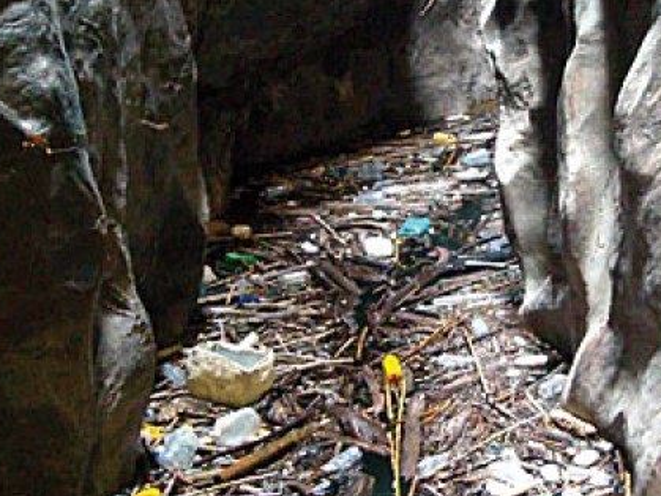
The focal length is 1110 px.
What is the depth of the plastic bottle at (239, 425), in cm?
411.7
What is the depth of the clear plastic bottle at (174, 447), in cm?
396.7
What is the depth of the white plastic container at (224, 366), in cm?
436.7
